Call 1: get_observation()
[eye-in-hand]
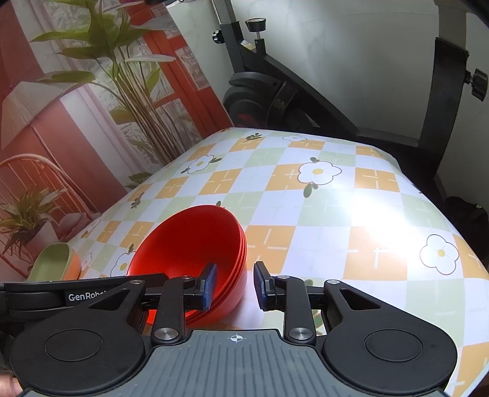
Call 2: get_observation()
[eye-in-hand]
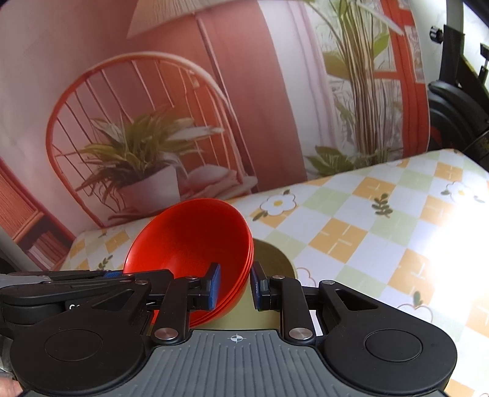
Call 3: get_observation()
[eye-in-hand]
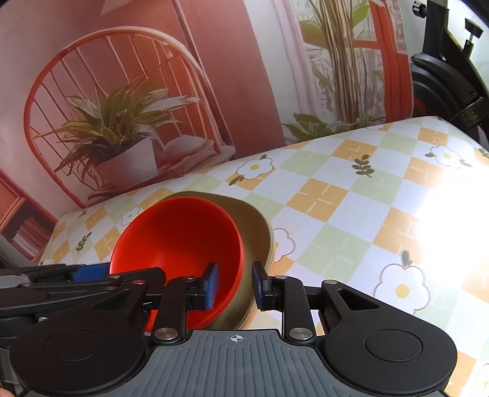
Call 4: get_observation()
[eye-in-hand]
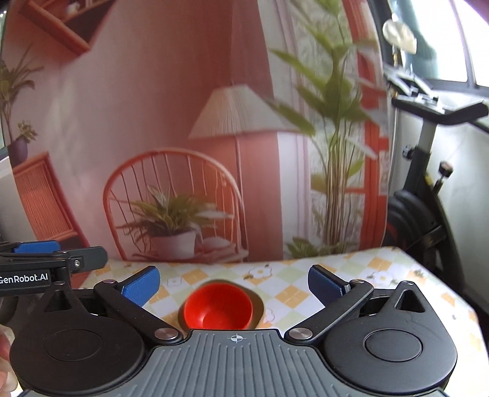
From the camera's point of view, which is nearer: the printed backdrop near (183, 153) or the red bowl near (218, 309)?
the red bowl
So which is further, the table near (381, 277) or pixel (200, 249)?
pixel (200, 249)
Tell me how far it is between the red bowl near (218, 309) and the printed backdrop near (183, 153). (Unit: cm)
38.9 cm
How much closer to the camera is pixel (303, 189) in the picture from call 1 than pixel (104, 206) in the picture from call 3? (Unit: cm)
17.6 cm
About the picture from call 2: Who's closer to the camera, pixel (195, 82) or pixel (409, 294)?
pixel (409, 294)
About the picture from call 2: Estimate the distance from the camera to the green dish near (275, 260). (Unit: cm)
22.1 cm
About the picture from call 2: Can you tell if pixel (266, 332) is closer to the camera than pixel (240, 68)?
yes
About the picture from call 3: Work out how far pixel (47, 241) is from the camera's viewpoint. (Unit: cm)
54.8 cm
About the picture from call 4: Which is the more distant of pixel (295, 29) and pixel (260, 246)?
pixel (260, 246)
